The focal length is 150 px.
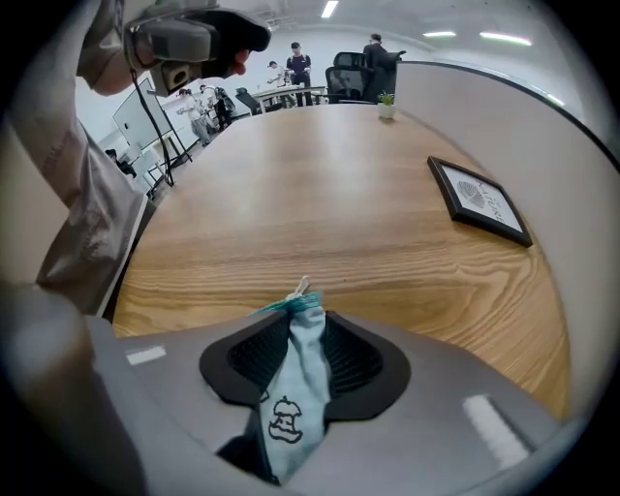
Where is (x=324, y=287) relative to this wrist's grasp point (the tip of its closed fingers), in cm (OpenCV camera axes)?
(2.1, -1.3, 2.0)

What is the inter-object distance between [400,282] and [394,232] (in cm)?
5.7

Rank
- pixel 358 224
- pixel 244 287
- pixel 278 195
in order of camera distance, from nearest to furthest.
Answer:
1. pixel 244 287
2. pixel 358 224
3. pixel 278 195

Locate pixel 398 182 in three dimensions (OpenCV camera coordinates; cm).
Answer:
(13.6, -9.0, 19.3)

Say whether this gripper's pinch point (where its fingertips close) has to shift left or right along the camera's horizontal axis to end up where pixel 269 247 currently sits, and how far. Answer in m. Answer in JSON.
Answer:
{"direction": "left", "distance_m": 0.035}

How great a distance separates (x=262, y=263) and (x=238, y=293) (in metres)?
0.038

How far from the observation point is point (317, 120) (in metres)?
0.403

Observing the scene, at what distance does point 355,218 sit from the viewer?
16.4 centimetres

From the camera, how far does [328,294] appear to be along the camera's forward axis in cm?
12.3

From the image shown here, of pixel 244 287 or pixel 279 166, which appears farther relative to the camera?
pixel 279 166

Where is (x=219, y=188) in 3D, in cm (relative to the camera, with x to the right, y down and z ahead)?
(-16.3, -9.8, 23.5)

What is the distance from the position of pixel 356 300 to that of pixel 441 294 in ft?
0.280

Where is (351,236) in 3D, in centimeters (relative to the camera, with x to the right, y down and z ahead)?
(4.5, -0.5, 15.1)

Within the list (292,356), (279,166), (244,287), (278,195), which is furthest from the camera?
(279,166)

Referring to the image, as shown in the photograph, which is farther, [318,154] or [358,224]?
[318,154]

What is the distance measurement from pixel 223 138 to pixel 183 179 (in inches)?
10.57

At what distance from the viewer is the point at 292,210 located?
181mm

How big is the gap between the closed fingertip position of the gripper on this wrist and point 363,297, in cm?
5.6

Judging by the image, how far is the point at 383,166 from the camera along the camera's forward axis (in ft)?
0.722

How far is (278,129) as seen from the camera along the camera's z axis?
385mm

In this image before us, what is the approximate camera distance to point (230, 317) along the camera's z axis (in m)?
0.119

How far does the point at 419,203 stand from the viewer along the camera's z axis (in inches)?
6.58

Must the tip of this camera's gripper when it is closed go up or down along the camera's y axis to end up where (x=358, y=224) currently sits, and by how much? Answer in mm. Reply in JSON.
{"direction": "up", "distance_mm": 73}

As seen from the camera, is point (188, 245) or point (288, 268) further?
point (188, 245)

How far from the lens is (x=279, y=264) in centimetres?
14.3

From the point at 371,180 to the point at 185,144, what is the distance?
5993 mm

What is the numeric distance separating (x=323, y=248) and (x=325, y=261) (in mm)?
14
